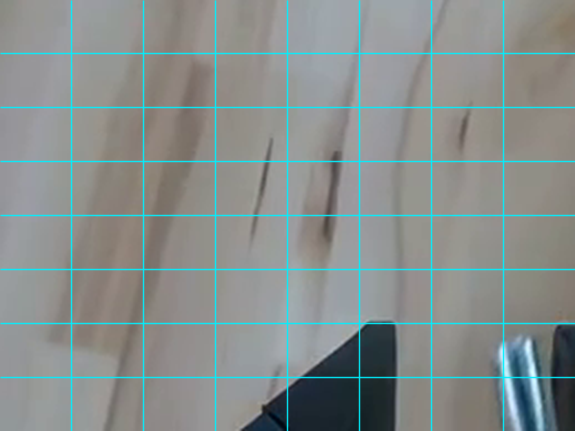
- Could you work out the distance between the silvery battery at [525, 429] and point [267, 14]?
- 14.5 cm
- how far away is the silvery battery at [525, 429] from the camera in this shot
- 18.4 cm
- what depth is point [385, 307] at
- 20.3 cm
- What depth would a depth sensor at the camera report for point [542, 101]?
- 20.6 cm
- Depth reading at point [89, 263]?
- 22.5 cm
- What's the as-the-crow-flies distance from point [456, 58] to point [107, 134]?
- 10.8 cm
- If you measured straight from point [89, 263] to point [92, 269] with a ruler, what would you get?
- 0.2 cm
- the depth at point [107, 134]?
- 23.2 cm
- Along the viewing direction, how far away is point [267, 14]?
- 22.9 cm
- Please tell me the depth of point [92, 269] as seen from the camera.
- 22.4 cm
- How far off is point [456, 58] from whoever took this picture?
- 21.4 cm
